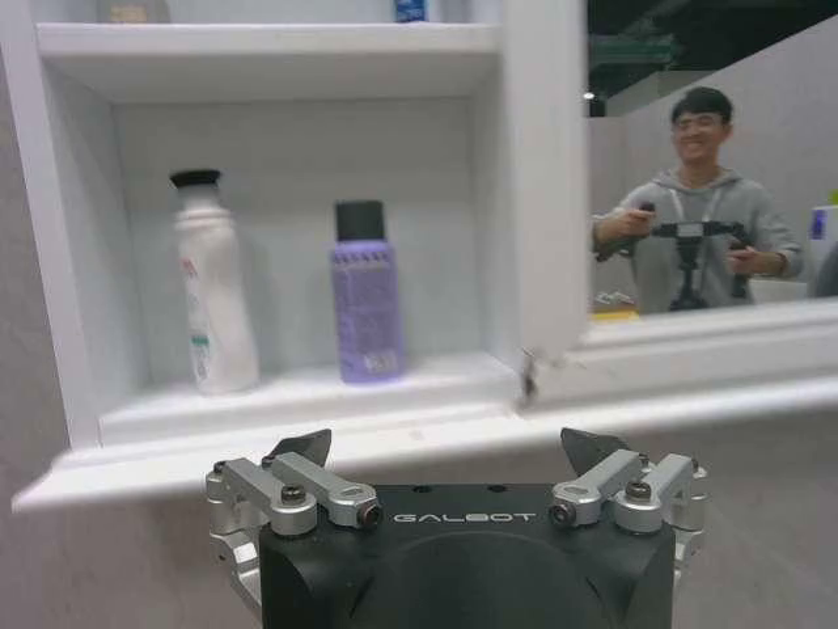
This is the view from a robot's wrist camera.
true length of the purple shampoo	5 in
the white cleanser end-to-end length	5 in
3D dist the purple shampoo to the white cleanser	4 in
